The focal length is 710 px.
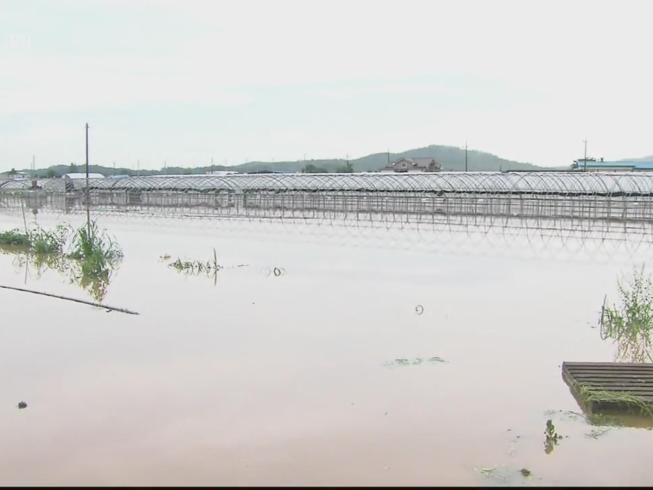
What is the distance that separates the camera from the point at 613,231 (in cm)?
1822

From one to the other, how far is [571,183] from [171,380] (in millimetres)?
21991

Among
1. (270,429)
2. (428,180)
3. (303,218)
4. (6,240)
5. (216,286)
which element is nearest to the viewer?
(270,429)

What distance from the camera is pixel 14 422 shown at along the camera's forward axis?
5.07 m

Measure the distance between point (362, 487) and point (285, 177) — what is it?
28.1 m

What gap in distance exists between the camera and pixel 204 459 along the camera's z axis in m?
4.52

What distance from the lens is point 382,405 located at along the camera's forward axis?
546 centimetres

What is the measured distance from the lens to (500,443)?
482cm

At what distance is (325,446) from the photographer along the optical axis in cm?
471

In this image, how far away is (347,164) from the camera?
53015 mm

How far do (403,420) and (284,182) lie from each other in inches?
1032

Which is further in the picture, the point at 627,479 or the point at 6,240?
the point at 6,240

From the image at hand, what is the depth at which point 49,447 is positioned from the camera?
4.66 meters

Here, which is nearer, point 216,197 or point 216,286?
point 216,286

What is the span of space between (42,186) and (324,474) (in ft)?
125

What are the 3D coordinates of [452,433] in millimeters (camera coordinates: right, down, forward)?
(882, 1318, 4950)

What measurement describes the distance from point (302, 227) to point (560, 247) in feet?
25.2

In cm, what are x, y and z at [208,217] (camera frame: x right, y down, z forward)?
(-410, -96, 2471)

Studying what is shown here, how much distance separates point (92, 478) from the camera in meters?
4.25

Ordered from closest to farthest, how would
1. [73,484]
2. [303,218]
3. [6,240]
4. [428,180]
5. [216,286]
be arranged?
[73,484] → [216,286] → [6,240] → [303,218] → [428,180]

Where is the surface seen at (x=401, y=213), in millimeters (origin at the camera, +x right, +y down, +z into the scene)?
(2615, -1101, 24657)

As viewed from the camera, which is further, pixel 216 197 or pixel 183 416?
pixel 216 197

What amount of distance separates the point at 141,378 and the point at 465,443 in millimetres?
2805
